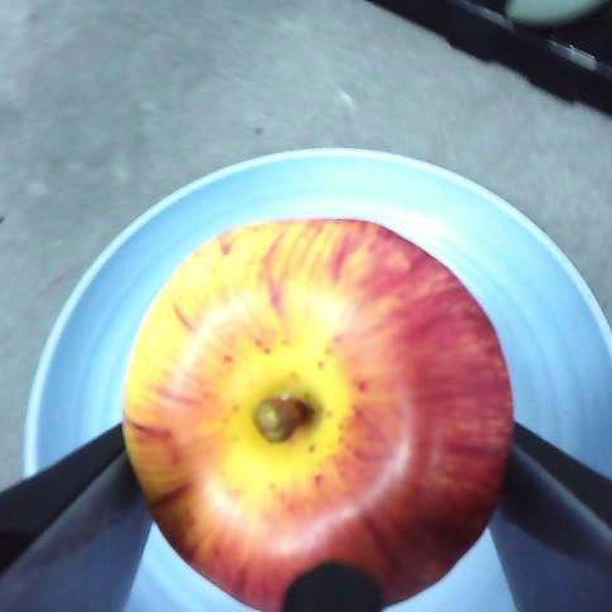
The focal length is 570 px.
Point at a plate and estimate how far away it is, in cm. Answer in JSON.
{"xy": [570, 383], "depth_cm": 20.4}
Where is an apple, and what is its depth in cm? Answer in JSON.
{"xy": [318, 395], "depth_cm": 9.0}
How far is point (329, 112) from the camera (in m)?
0.271
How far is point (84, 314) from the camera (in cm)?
21.2
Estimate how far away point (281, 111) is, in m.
0.273
